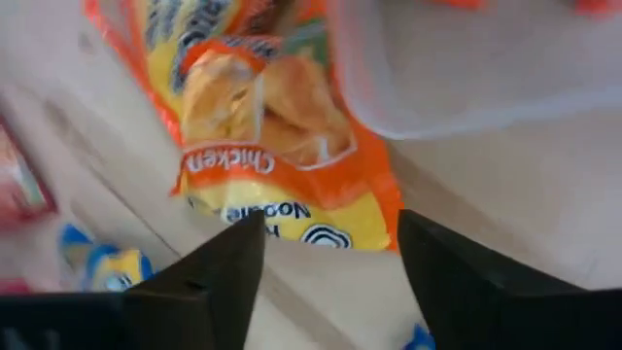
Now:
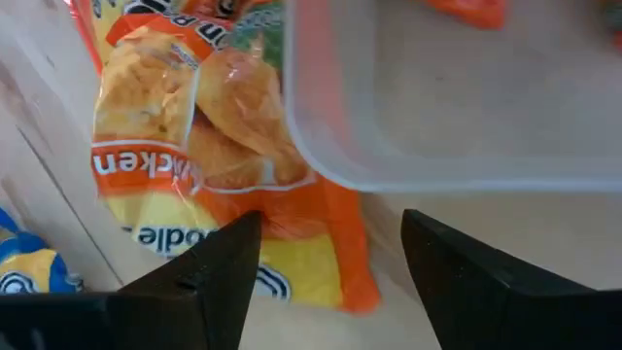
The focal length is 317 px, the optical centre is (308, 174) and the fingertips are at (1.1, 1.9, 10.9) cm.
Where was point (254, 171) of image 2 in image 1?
[312, 148]
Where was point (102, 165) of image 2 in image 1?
[193, 165]
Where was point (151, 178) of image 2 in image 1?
[226, 170]
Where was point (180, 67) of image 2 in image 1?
[240, 79]
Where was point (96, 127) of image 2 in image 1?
[184, 136]
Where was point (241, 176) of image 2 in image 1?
[305, 154]
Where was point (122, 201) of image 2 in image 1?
[210, 190]
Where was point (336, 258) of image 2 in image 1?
[380, 211]
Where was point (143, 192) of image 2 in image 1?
[224, 181]
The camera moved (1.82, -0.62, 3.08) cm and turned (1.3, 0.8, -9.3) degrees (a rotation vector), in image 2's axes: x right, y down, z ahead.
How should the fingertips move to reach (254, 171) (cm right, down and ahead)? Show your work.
Match in image 1: (312, 148)
Lens distortion: small
Corrected for the turn = (312, 148) rotated by (-1.3, -0.8, 9.3) degrees = (311, 156)
Disparity in x = 311 - 254 = 57 px
Pixels from centre = 311 - 308 = 3 px
Depth = (focal length × move right - pixels from centre × move ahead) / disparity = (317 × 1.82 - 3 × 3.08) / 57 = (576.94 - 9.24) / 57 = 567.7 / 57 = 10.0 cm
Right of the camera = (x - centre x) × depth / focal length = (254 - 308) × 10.0 / 317 = -1.7 cm
Down from the camera = (y - centre y) × depth / focal length = (171 - 174) × 10.0 / 317 = -0.1 cm
From the fingertips = (right, down, depth) - fingertips = (-1.7, -0.1, 10.0) - (1.1, 1.9, 10.9) = (-2.8, -2.0, -0.9) cm
Between the fingers? no
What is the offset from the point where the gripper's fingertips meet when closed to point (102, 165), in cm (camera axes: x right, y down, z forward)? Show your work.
Match in image 1: (193, 165)
Lens distortion: small
Corrected for the turn = (193, 165) rotated by (-1.3, -0.8, 9.3) degrees = (191, 153)
Disparity in x = 191 - 102 = 89 px
Pixels from centre = 191 - 308 = -117 px
Depth = (focal length × move right - pixels from centre × move ahead) / disparity = (317 × 1.82 - (-117) × 3.08) / 89 = (576.94 - (-360.36)) / 89 = 937.3 / 89 = 10.5 cm
Right of the camera = (x - centre x) × depth / focal length = (102 - 308) × 10.5 / 317 = -6.8 cm
Down from the camera = (y - centre y) × depth / focal length = (165 - 174) × 10.5 / 317 = -0.3 cm
From the fingertips = (right, down, depth) - fingertips = (-6.8, -0.3, 10.5) - (1.1, 1.9, 10.9) = (-7.9, -2.2, -0.4) cm
Between the fingers? no
